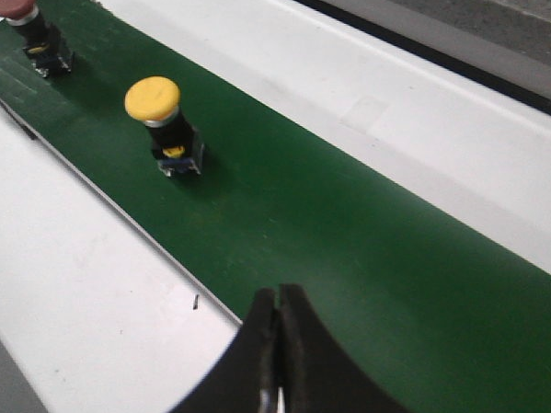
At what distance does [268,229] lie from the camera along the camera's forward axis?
1.050 feet

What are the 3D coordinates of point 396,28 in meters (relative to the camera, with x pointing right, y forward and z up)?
(0.130, 0.481, 0.191)

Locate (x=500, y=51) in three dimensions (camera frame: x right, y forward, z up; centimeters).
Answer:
(20.5, 40.8, 14.1)

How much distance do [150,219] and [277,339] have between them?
0.267 metres

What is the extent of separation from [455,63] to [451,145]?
0.104 meters

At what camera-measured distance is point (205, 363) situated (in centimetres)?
34.8

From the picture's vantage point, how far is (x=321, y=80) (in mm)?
480

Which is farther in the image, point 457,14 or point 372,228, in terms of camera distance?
point 457,14

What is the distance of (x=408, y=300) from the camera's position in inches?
11.06

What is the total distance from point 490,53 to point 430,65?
0.063 meters

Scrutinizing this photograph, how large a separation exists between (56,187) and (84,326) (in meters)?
0.155

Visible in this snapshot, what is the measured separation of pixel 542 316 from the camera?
264mm

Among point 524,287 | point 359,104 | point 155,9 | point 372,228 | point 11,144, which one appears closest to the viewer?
point 524,287

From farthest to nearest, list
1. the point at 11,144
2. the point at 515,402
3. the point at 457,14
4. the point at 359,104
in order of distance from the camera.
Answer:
1. the point at 11,144
2. the point at 359,104
3. the point at 457,14
4. the point at 515,402

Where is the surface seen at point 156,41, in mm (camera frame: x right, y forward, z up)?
(-116, 444, 161)

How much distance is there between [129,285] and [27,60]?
0.256 metres

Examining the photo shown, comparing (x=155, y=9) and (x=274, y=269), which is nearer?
(x=274, y=269)

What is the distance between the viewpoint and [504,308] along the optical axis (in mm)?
270

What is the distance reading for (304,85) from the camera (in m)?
0.481

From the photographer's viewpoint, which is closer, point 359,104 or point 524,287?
point 524,287

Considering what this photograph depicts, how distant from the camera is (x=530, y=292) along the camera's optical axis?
27.2 centimetres

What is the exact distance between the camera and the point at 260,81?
0.492 m

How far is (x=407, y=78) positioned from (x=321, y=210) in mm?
222
